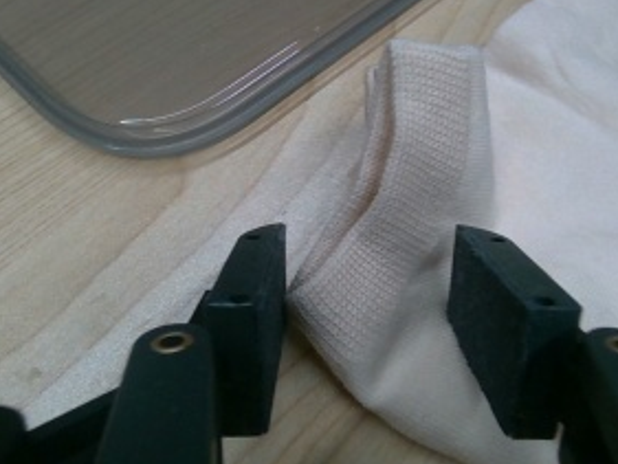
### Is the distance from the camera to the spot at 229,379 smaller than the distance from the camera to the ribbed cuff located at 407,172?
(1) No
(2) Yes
(2)

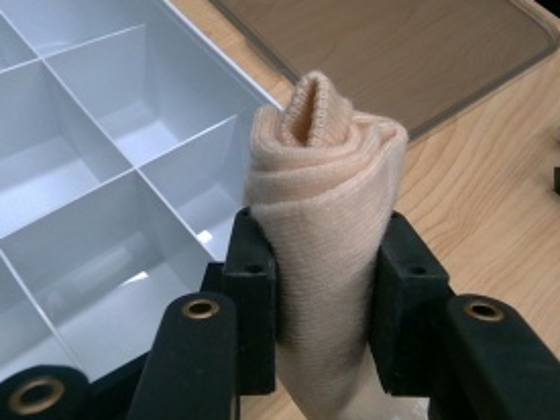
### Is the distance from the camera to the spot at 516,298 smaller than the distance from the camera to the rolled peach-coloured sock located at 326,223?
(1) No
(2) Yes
(1)

